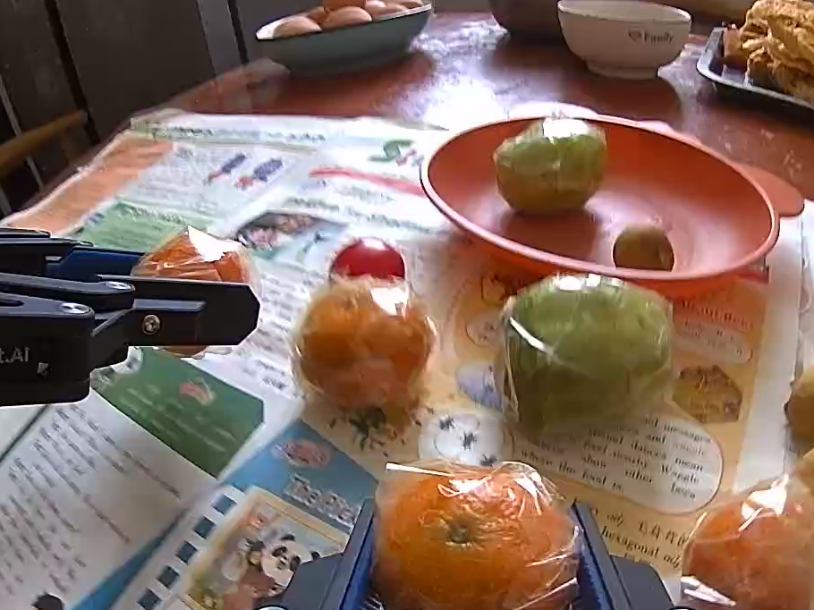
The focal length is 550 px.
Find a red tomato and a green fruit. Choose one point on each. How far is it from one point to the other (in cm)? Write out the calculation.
Red tomato: pixel (364, 258), depth ≈ 19.0 cm
Green fruit: pixel (582, 355), depth ≈ 13.5 cm
Gap across the image ≈ 7.6 cm
Depth gap = 19.0 - 13.5 = 5.5 cm
Total distance = √(gap across the image² + depth gap²) = √(7.6² + 5.5²) = 9.4 cm
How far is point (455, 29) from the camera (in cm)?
56.0
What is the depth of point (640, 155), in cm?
25.1
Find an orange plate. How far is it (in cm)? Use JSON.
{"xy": [722, 210], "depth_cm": 21.8}
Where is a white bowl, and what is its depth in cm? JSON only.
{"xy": [623, 37], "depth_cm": 34.8}
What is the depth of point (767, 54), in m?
0.379
